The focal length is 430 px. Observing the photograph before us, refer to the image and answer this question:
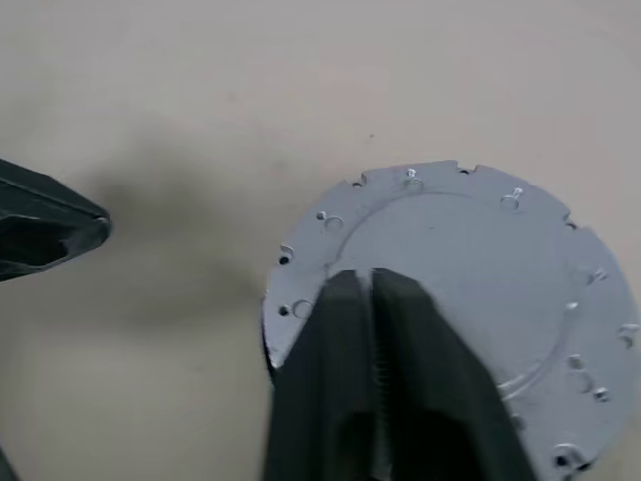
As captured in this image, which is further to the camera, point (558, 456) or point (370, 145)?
point (370, 145)

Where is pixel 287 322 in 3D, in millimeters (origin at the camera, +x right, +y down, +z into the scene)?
(-8, 20, 102)

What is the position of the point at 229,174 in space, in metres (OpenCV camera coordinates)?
(-0.042, -0.030, 0.197)

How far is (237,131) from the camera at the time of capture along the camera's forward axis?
0.216 metres

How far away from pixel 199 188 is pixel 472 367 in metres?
0.154

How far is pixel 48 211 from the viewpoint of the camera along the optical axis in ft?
0.384

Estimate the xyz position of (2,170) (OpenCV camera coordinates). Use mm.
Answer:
(-86, -19, 114)

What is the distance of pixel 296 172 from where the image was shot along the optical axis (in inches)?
7.66

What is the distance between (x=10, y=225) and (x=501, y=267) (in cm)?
12.5

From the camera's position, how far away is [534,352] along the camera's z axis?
3.63 inches

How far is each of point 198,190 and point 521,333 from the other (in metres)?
0.145

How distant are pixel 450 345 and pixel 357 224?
50 mm

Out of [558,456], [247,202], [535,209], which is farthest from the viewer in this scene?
[247,202]

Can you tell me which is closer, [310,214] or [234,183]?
[310,214]

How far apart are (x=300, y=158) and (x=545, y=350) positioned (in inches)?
5.40

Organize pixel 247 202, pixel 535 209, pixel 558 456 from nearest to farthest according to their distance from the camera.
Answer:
pixel 558 456 → pixel 535 209 → pixel 247 202

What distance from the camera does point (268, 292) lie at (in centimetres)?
10.7

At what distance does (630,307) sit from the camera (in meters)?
0.094

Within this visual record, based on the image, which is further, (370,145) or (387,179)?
(370,145)

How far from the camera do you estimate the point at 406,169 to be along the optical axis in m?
0.122

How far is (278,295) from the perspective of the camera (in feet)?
0.348

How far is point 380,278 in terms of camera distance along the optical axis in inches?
3.75

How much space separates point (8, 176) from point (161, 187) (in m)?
0.082
